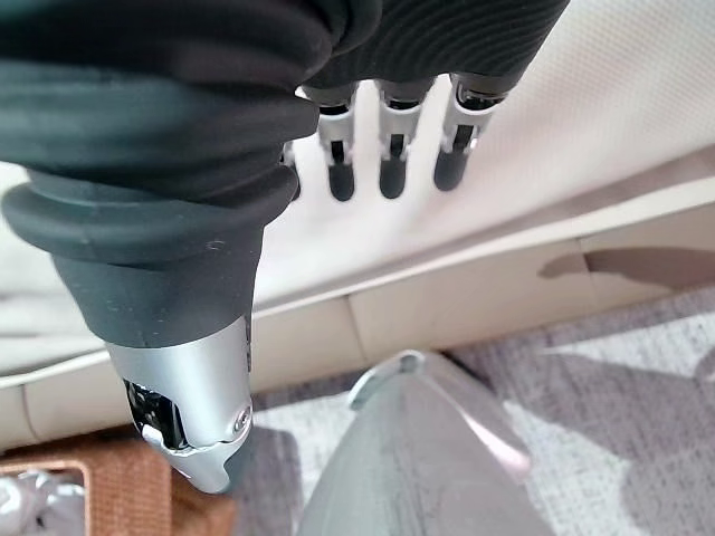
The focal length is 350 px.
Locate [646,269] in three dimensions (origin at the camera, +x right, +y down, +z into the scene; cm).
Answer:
(27.6, -1.3, 32.0)

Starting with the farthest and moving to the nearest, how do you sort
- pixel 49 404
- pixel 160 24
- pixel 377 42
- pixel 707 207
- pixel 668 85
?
1. pixel 49 404
2. pixel 707 207
3. pixel 668 85
4. pixel 377 42
5. pixel 160 24

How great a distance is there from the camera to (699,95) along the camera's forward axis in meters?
0.23

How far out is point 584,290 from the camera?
33.0cm

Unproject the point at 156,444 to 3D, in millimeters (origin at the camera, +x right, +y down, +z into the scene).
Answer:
(-39, 34, 74)

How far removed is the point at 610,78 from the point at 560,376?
43.5cm

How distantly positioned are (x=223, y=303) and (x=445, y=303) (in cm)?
30.8

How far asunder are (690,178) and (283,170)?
15.34 inches

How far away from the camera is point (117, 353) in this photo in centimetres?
6.4

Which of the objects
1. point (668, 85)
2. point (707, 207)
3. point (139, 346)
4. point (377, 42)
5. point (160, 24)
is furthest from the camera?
point (707, 207)

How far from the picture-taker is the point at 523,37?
0.288ft

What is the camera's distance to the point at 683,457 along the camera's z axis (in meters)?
0.47

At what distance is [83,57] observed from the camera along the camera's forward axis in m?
0.04

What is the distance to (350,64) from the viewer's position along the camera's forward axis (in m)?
0.09

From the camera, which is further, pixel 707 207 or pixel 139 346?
pixel 707 207

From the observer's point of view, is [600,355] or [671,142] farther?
[600,355]

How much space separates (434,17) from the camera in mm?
80

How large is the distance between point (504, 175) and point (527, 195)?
0.120 feet

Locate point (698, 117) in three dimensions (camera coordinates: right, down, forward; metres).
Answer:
(0.246, -0.115, 0.238)

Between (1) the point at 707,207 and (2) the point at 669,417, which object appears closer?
(1) the point at 707,207

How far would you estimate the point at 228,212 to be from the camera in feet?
0.19

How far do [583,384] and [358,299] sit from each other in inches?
15.38
